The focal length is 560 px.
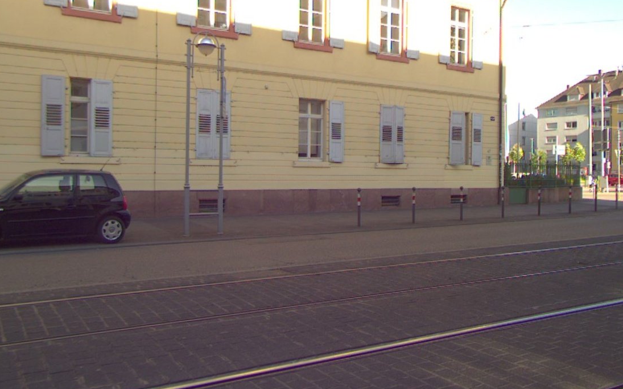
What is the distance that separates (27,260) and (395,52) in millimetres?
15373

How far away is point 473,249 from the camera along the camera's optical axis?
1008cm

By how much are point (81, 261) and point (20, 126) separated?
681 cm

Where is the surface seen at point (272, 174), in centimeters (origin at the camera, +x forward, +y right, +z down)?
(1804, -127, -61)

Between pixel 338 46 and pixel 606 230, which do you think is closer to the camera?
pixel 606 230

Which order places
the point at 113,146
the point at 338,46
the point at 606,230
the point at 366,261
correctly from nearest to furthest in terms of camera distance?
the point at 366,261
the point at 606,230
the point at 113,146
the point at 338,46

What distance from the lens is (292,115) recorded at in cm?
1828

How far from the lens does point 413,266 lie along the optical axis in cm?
828

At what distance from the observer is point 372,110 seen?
20.2 m

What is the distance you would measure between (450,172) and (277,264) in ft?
49.4

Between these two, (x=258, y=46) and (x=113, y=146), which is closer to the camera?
(x=113, y=146)

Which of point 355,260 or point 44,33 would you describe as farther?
point 44,33

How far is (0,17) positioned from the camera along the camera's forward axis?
13.6 meters

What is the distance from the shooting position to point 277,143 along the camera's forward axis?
18.1m

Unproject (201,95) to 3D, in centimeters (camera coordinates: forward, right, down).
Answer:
(1657, -331, -285)

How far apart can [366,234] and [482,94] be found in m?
12.7

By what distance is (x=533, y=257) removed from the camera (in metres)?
9.23

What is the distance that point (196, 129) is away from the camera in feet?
54.2

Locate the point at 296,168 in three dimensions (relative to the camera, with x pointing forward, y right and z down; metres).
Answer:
(18.50, -0.48, -0.82)

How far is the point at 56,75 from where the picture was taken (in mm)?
14343

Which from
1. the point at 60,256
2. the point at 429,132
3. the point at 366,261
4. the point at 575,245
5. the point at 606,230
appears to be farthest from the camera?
the point at 429,132

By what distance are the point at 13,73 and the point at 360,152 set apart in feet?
36.7

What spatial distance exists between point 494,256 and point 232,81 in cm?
1040
